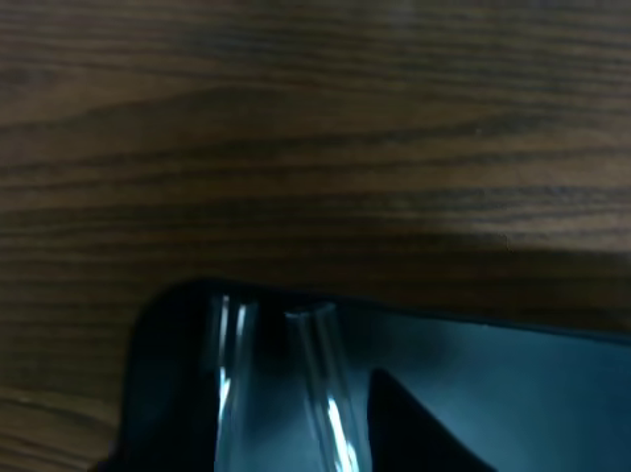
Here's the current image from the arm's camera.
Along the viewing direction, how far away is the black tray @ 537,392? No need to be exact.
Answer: The depth at the black tray @ 537,392 is 15 centimetres.
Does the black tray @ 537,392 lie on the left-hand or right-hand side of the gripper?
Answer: Relative to the end effector, the black tray @ 537,392 falls on the right.
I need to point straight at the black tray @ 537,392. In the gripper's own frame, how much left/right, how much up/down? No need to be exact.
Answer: In the tool frame, pointing the fingers straight at the black tray @ 537,392 calls for a shift of 8 centimetres to the right and 4 centimetres down.
